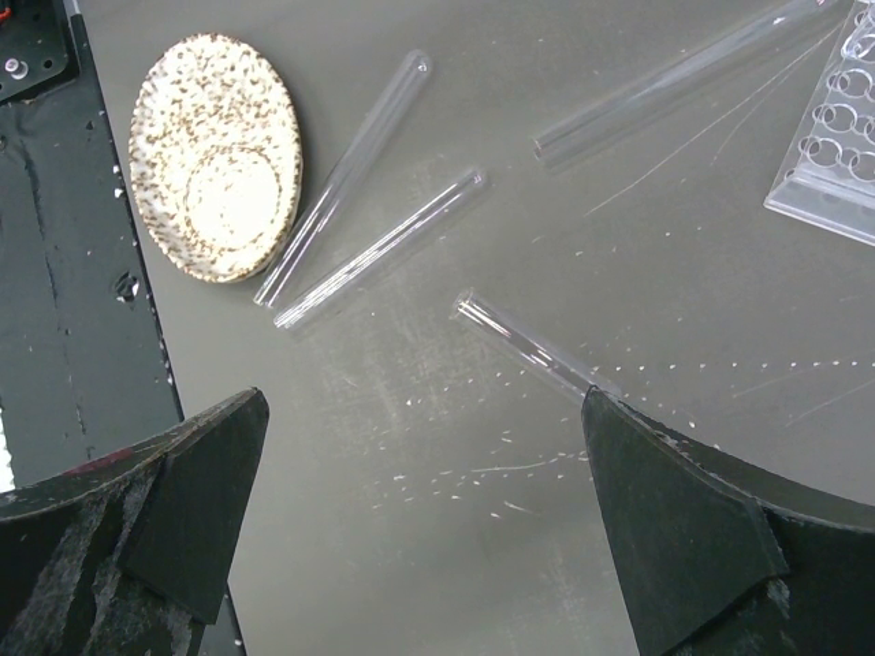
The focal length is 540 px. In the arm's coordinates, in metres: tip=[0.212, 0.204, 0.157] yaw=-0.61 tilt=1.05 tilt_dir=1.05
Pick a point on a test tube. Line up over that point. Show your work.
Test tube: pixel (347, 174)
Where the gripper would land: (466, 415)
Error right in the image ≈ -0.072 m
Error up in the image ≈ 0.143 m
Image right, in the arm's axes = (cos(yaw), sin(yaw)) = (cos(-0.61), sin(-0.61)) = (0.820, -0.573)
Image up, in the arm's axes = (-sin(yaw), cos(yaw)) = (0.573, 0.820)
Move = error right · image right + error up · image up = -0.072 · (0.820, -0.573) + 0.143 · (0.573, 0.820) = (0.023, 0.159) m
Goal = tip + move = (0.212, 0.204) + (0.023, 0.159) = (0.235, 0.363) m
Length of the move = √(0.023² + 0.159²) = 0.161 m
Lined up before moving (within 0.02 m)? 0.161 ≥ 0.02, so no
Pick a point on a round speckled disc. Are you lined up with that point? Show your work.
Round speckled disc: pixel (213, 149)
Where the gripper would land: (466, 415)
Error right in the image ≈ -0.160 m
Error up in the image ≈ 0.165 m
Image right, in the arm's axes = (cos(yaw), sin(yaw)) = (cos(-0.61), sin(-0.61)) = (0.820, -0.573)
Image up, in the arm's axes = (-sin(yaw), cos(yaw)) = (0.573, 0.820)
Move = error right · image right + error up · image up = -0.160 · (0.820, -0.573) + 0.165 · (0.573, 0.820) = (-0.037, 0.227) m
Goal = tip + move = (0.212, 0.204) + (-0.037, 0.227) = (0.175, 0.431) m
Length of the move = √((-0.037)² + 0.227²) = 0.230 m
Lined up (within 0.02 m)? 0.230 ≥ 0.02, so no
